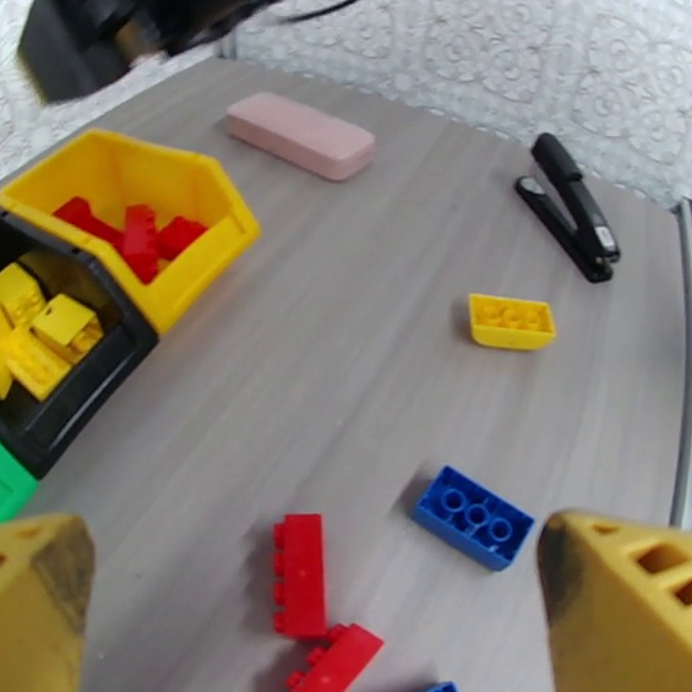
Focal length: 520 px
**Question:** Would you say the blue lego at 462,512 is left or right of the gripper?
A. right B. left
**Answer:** A

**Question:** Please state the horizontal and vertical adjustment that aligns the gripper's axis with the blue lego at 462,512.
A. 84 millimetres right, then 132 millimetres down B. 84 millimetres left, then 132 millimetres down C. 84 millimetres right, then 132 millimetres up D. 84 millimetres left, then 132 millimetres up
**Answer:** A

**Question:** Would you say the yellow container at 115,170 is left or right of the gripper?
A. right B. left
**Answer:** B

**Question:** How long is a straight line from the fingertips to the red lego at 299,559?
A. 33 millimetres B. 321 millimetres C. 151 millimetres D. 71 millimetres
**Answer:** C

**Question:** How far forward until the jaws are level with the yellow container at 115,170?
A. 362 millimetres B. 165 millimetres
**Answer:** A

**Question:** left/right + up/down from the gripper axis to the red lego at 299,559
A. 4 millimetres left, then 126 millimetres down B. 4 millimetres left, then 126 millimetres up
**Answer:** A

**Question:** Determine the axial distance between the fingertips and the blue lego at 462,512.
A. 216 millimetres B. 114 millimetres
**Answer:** B

